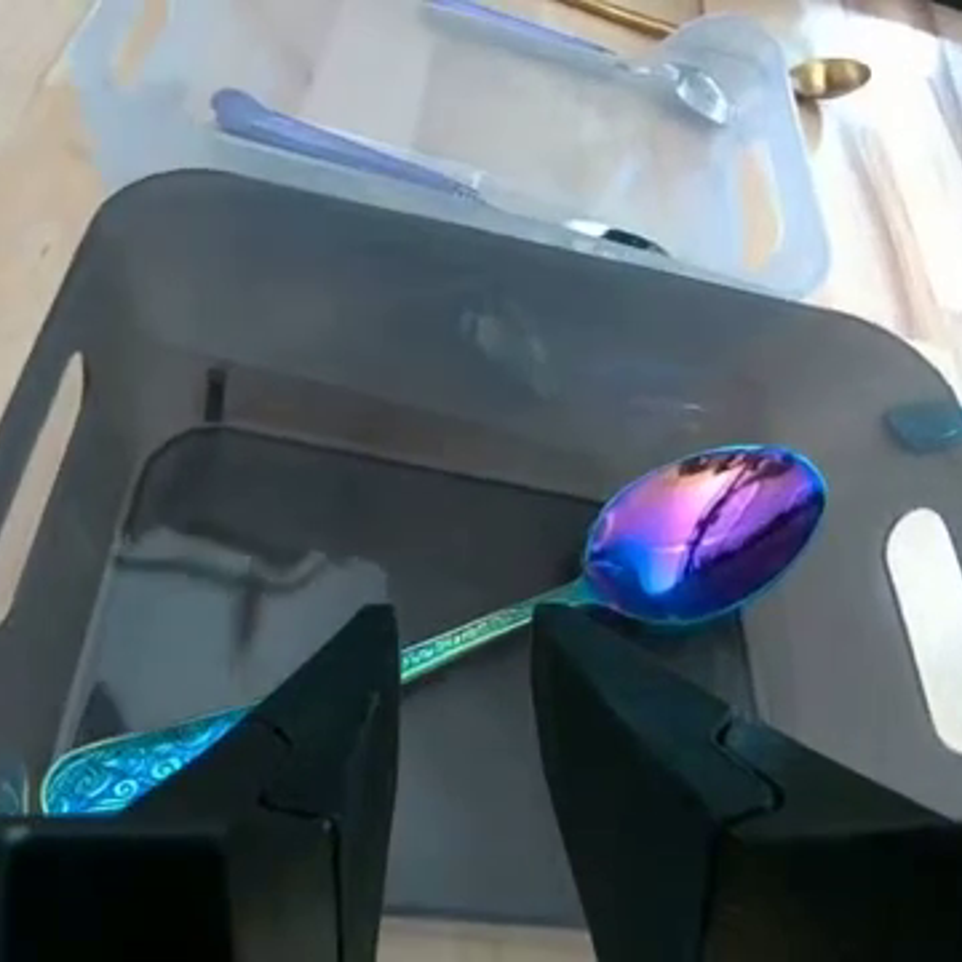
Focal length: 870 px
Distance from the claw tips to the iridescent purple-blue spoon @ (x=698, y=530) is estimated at 5 inches.
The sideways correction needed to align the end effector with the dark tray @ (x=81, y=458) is 3 inches to the left.
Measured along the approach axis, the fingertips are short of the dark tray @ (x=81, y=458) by 3 inches.
